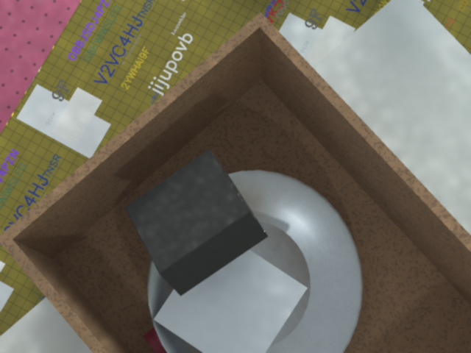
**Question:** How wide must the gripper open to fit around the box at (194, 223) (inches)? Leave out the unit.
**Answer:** 3.6

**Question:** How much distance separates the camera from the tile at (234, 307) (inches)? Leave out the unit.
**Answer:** 36.1

